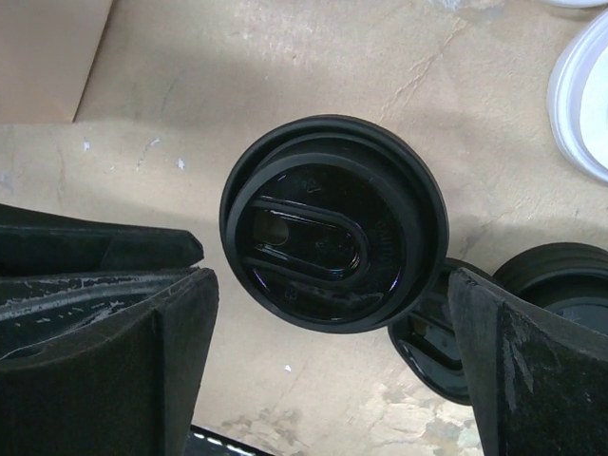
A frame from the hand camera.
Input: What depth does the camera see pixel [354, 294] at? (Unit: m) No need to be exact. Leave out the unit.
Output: 0.15
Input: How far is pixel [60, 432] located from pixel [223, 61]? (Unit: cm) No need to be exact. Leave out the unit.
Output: 22
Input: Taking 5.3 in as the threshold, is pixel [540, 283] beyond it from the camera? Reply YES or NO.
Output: YES
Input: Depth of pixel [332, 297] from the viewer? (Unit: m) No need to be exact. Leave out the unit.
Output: 0.15
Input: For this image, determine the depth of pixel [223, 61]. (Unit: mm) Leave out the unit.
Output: 243
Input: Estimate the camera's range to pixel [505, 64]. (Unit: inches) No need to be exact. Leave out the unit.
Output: 8
